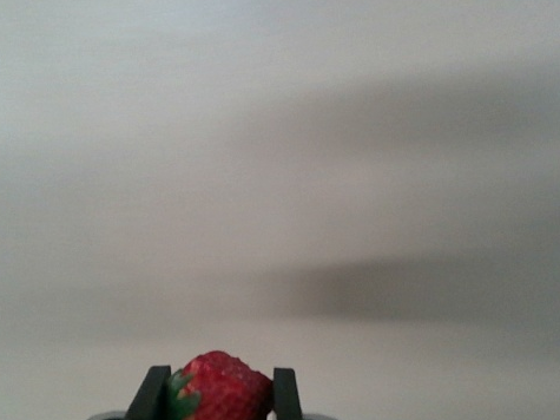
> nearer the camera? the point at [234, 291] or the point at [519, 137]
the point at [519, 137]
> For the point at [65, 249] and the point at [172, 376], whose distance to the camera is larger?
the point at [65, 249]
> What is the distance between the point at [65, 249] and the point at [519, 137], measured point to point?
approximately 24.1 centimeters
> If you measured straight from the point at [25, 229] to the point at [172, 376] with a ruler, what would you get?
approximately 16.3 centimeters
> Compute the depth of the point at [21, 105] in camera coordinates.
approximately 23.0 centimeters
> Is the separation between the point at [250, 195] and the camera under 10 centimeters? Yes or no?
no
